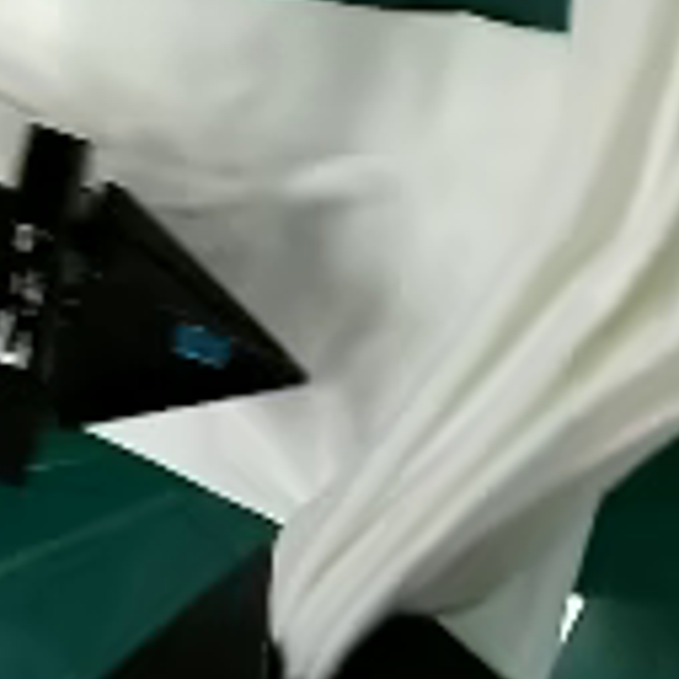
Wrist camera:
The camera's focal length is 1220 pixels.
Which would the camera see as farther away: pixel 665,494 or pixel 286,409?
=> That's pixel 286,409.
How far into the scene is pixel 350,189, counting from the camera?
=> Close to 38.6 cm.
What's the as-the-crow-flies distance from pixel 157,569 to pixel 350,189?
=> ~16.1 cm
